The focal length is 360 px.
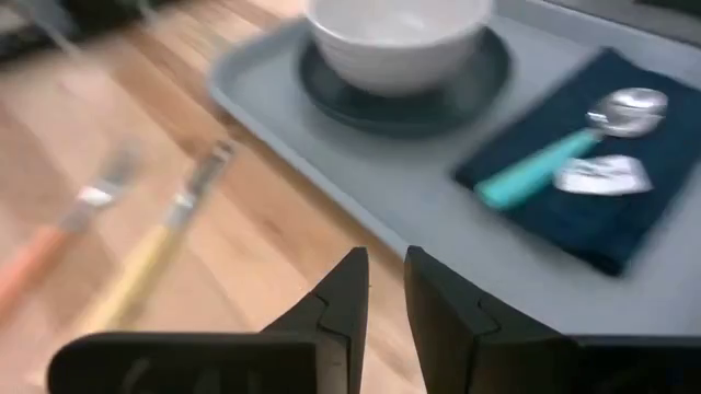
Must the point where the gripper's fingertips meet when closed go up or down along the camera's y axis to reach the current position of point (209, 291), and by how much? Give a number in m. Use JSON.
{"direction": "down", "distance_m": 0.042}

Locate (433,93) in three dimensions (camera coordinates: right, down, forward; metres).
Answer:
(0.072, -0.094, 0.318)

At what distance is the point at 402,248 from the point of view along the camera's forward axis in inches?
8.95

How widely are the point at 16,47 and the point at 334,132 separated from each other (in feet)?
1.345

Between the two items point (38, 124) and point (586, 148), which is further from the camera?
point (38, 124)

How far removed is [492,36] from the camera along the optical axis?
0.342 metres

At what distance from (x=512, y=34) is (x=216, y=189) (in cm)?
36.2

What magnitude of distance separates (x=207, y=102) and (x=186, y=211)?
0.139 meters

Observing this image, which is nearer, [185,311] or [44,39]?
[185,311]

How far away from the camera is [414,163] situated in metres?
0.289

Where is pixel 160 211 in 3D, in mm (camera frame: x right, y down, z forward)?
(-149, 10, 274)

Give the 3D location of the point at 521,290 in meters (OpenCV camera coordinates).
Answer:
(0.105, 0.057, 0.219)

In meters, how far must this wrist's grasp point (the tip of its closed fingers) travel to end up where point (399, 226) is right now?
0.145

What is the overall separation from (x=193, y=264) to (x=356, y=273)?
0.196 metres

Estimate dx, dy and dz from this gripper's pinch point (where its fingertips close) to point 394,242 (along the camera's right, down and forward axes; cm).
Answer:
(1.7, 0.9, 12.0)

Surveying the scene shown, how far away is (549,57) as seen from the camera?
372mm

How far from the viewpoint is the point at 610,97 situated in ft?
1.009

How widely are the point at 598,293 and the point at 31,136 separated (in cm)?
48.9

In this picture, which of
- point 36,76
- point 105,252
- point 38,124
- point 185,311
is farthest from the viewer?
point 36,76

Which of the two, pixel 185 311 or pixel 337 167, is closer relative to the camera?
pixel 185 311

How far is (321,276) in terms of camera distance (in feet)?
0.768

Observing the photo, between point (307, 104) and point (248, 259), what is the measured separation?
16.8 centimetres

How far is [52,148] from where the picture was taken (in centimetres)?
32.7

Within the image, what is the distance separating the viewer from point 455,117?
296mm

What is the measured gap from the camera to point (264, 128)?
0.980 feet

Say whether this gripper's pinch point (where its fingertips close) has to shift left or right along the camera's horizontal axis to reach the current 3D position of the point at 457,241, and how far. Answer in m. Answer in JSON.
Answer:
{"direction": "right", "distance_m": 0.061}

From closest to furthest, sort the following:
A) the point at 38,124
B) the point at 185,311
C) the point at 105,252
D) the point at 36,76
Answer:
1. the point at 185,311
2. the point at 105,252
3. the point at 38,124
4. the point at 36,76
